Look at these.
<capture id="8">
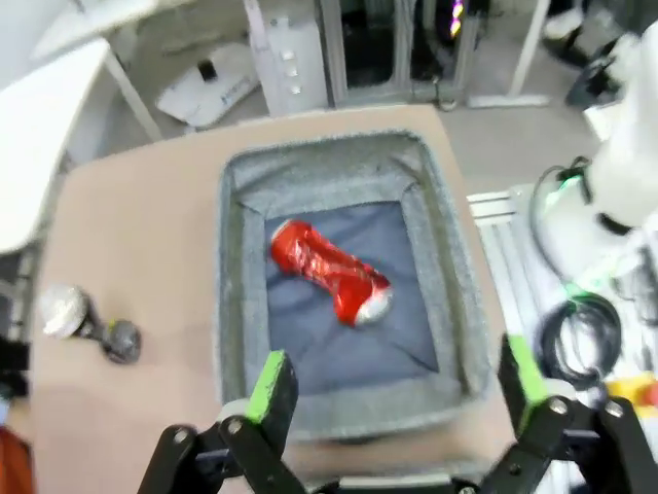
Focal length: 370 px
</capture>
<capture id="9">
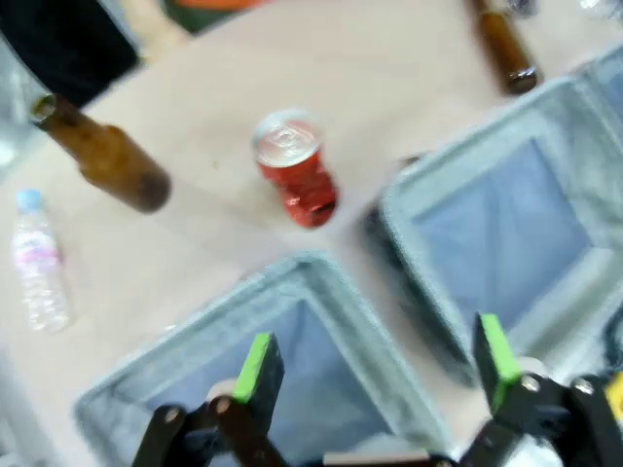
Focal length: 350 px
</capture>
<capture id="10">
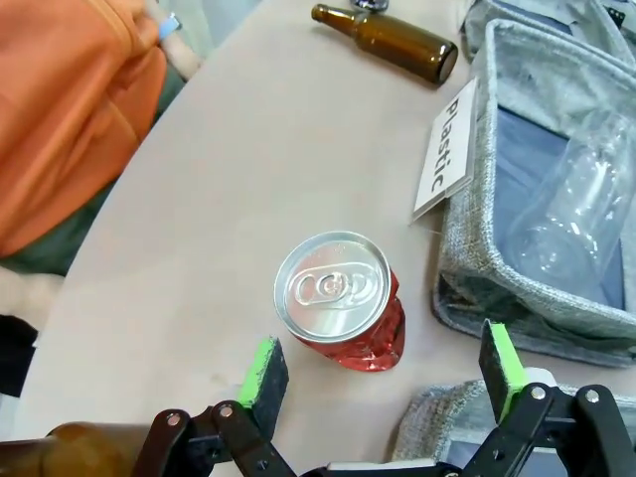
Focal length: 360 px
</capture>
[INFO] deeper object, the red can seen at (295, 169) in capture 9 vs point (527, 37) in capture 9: point (527, 37) in capture 9
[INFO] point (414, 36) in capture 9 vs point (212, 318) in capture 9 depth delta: 8.8 cm
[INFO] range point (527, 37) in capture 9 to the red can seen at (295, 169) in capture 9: 45.1 cm
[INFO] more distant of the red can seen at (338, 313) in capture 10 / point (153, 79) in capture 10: point (153, 79) in capture 10
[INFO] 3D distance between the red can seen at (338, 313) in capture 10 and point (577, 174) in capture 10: 32.3 cm
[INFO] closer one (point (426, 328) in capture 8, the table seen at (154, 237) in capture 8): point (426, 328) in capture 8
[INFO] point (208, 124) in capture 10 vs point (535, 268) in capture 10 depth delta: 9.7 cm
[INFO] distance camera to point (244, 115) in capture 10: 36.0 cm
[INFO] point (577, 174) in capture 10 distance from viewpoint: 30.2 cm
